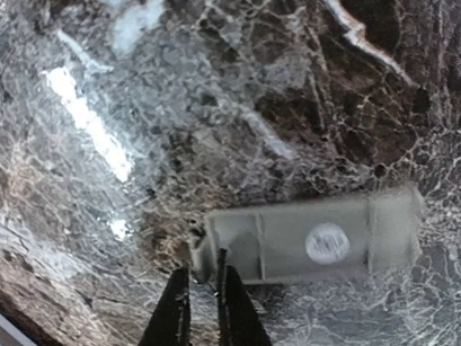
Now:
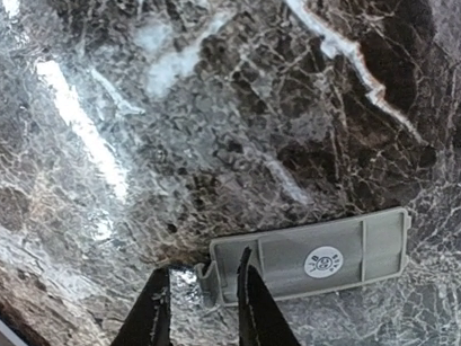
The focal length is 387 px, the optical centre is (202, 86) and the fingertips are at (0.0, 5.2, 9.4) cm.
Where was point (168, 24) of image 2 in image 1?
out of view
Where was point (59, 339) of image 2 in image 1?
[51, 324]
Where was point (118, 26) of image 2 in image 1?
out of view
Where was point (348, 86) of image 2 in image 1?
[324, 26]
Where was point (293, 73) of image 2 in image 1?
[263, 17]
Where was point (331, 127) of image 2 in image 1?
[310, 72]
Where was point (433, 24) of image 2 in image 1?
out of view
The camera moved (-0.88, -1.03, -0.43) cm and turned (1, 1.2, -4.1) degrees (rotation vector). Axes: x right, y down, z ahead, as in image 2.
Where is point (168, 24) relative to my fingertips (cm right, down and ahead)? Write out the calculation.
Match in image 1: out of view, so can't triangulate
Depth by eye ≈ 9.1 cm
Right of the camera = (x - centre x) * depth / focal length = (168 - 202) * 9.1 / 387 = -0.8 cm
Down from the camera = (y - centre y) * depth / focal length = (24 - 86) * 9.1 / 387 = -1.5 cm
Offset = (right, down, depth) - fingertips = (-0.8, -1.5, 9.1) - (0.0, 5.2, 9.4) = (-0.8, -6.7, -0.3) cm
Between the fingers? no
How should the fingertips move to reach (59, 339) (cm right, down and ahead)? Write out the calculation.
Match in image 1: (51, 324)
Lens distortion: large, but it has little effect on this depth
With the camera's turn undone = (51, 324) rotated by (-1, -1.2, 4.1) degrees = (23, 324)
Disparity in x = 23 - 59 = -36 px
Pixels from centre = 23 - 202 = -179 px
Depth = (focal length * move right - pixels from centre * move ahead) / disparity = (387 * (-0.88) - (-179) * (-0.43)) / (-36) = (-340.56 - 76.97) / (-36) = -417.53 / (-36) = 11.6 cm
Right of the camera ≈ -5.3 cm
Down from the camera ≈ 9.4 cm
Offset = (right, down, depth) - fingertips = (-5.3, 9.4, 11.6) - (0.0, 5.2, 9.4) = (-5.3, 4.2, 2.2) cm
Between the fingers? no
